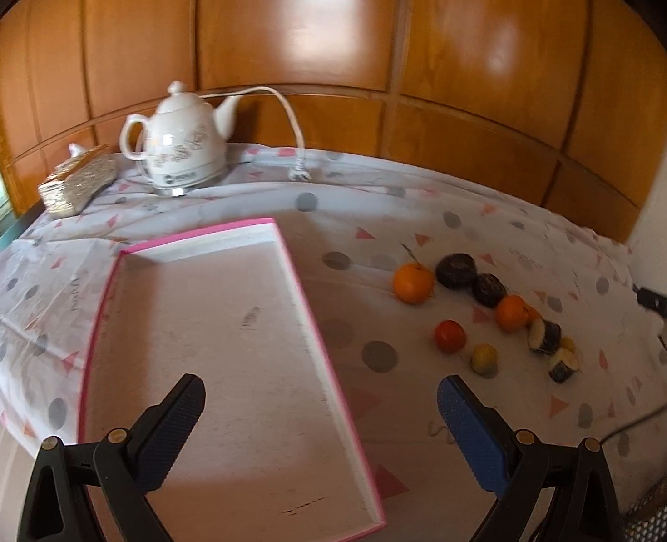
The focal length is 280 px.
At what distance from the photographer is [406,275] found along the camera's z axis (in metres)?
0.26

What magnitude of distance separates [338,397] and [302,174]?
1.166 ft

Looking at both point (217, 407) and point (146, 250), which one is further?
point (146, 250)

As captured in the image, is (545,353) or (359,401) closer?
(359,401)

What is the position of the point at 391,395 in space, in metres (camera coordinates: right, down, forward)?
(0.044, 0.091, 0.190)

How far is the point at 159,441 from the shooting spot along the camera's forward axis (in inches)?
2.38

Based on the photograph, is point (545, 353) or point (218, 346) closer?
point (218, 346)

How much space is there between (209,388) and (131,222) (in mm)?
310

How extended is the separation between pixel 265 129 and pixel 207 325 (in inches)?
16.74

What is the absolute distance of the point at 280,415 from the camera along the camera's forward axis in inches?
6.65

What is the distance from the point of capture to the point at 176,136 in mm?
351

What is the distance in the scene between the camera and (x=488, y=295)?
0.27 meters

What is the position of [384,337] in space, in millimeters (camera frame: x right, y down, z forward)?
(44, 56, 232)

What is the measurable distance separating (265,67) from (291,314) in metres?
0.46

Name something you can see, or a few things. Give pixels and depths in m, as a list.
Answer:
- counter (414, 204): 0.399 m

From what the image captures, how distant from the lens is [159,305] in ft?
0.75

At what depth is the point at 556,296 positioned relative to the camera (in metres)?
0.31

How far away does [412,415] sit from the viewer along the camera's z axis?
0.18 m
